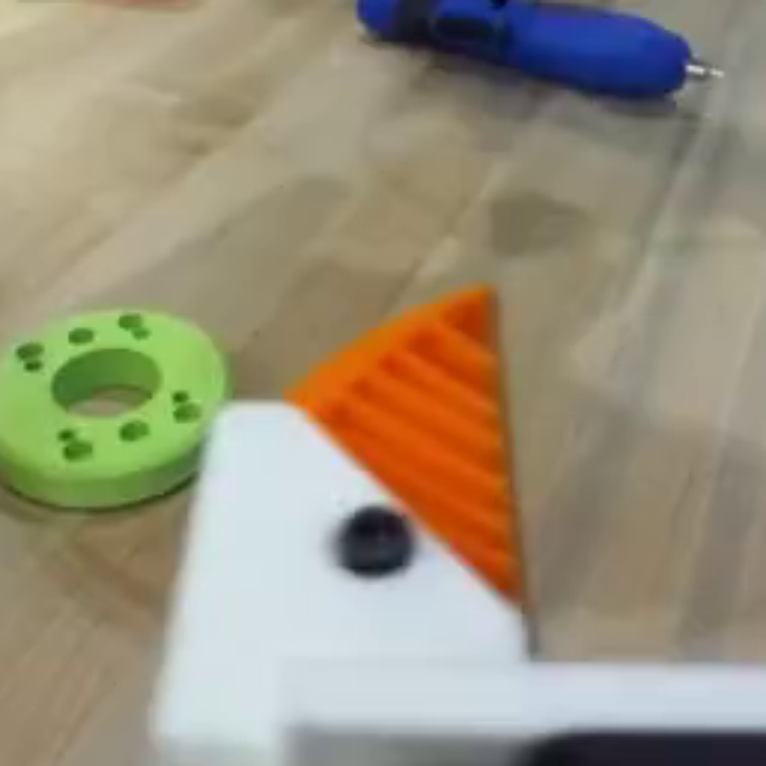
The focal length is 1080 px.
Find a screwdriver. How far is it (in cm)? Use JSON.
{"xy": [523, 40], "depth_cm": 63.4}
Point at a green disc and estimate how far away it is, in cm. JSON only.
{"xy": [102, 403], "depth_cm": 40.2}
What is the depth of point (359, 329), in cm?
45.0
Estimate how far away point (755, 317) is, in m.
0.471
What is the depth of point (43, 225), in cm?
50.0
